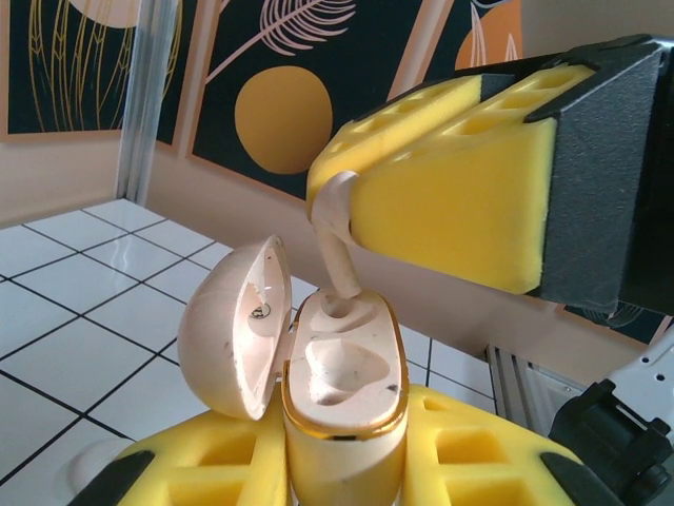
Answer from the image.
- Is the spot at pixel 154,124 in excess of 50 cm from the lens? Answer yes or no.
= yes
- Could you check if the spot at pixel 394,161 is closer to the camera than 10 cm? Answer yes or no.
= yes
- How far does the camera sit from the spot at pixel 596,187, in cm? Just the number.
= 8.3
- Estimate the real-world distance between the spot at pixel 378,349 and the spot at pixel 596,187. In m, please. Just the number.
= 0.055
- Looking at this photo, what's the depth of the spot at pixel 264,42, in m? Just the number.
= 0.674
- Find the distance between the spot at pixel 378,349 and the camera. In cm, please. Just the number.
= 8.0
